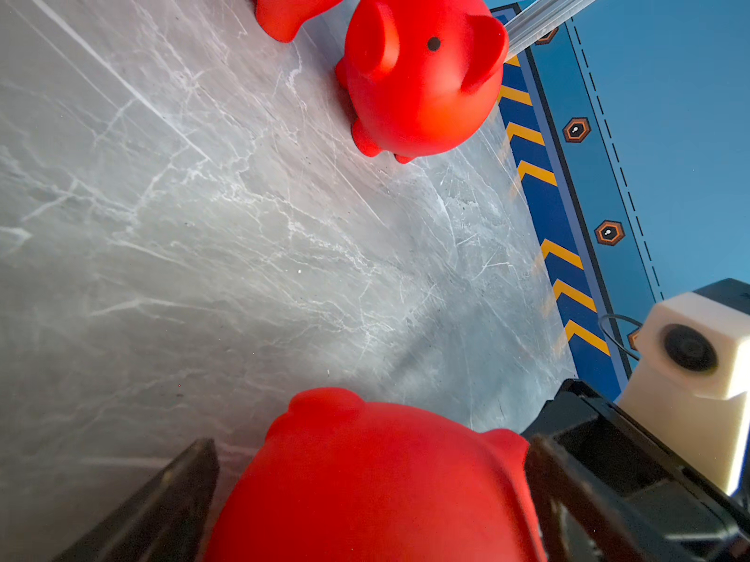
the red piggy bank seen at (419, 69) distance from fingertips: 18.0 centimetres.
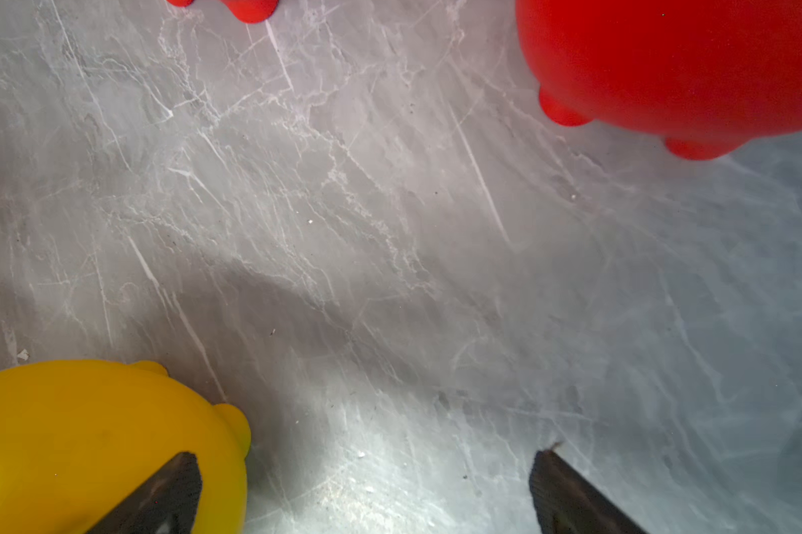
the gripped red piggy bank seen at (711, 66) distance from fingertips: 12.7 centimetres.
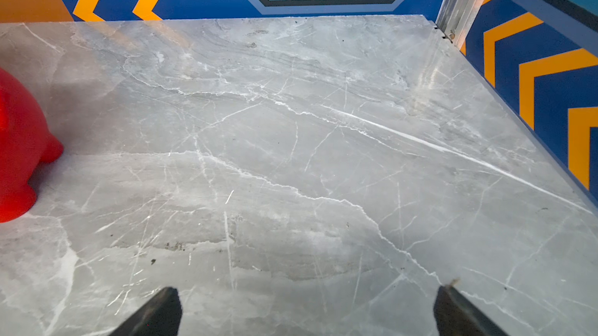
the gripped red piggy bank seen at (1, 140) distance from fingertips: 20.9 centimetres.
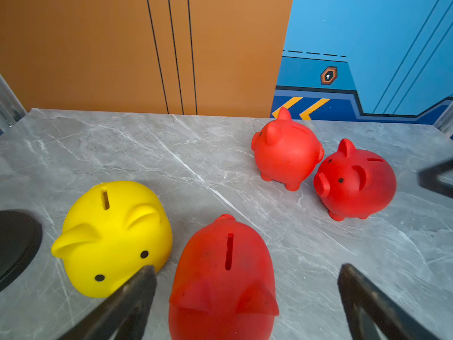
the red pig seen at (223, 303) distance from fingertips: 6.7 centimetres.
